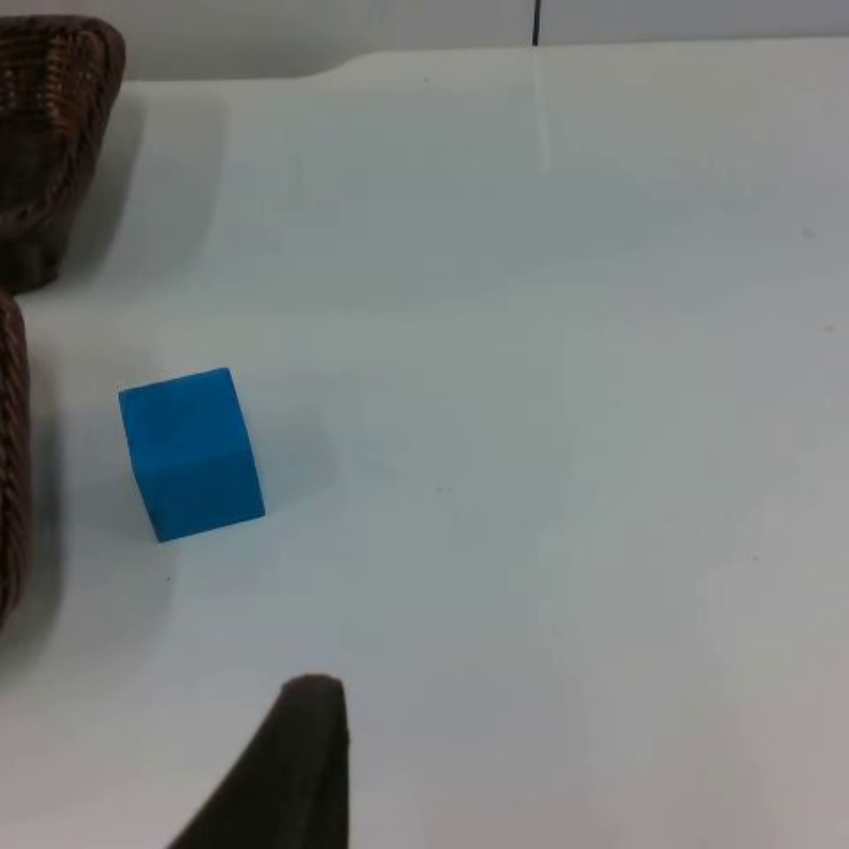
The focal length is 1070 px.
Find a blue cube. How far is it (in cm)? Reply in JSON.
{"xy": [186, 432], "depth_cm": 44.8}
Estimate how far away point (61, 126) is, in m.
0.65
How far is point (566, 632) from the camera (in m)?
0.44
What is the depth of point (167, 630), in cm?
44.4
